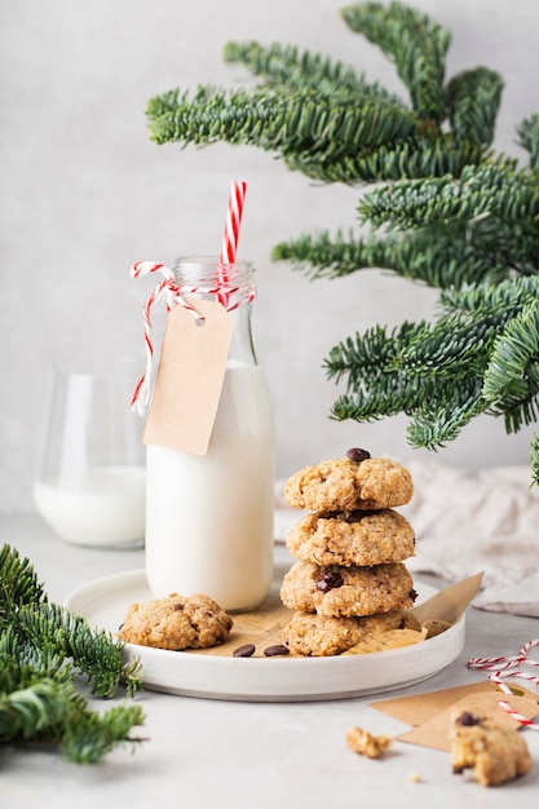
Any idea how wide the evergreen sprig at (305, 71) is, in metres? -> 0.024 m
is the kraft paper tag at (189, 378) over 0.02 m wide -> yes
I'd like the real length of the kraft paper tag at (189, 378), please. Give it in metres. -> 0.080 m
